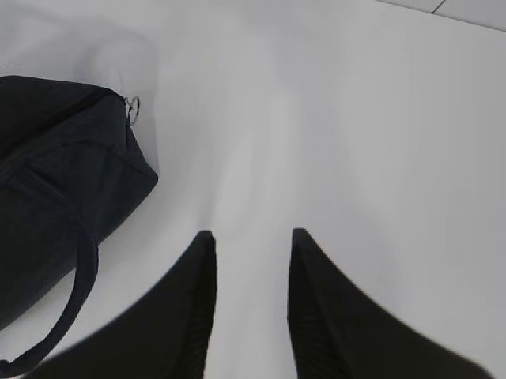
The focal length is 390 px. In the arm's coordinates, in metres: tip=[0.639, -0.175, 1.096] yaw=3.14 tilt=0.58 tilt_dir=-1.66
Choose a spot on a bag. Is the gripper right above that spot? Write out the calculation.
Bag: at (76, 174)
Where the gripper would land: (230, 239)
Offset right in the image ~ -0.119 m
Offset up in the image ~ 0.053 m
Image right, in the arm's axes = (cos(yaw), sin(yaw)) = (cos(3.14), sin(3.14)) = (-1.000, 0.002)
Image up, in the arm's axes = (-sin(yaw), cos(yaw)) = (-0.002, -1.000)
Move = offset right * image right + offset up * image up = -0.119 * (-1.000, 0.002) + 0.053 * (-0.002, -1.000) = (0.119, -0.053) m
Goal = tip + move = (0.639, -0.175) + (0.119, -0.053) = (0.758, -0.228) m
Distance to move = sqrt(0.119**2 + (-0.053)**2) = 0.130 m
Lined up (within 0.02 m)? 0.130 >= 0.02, so no
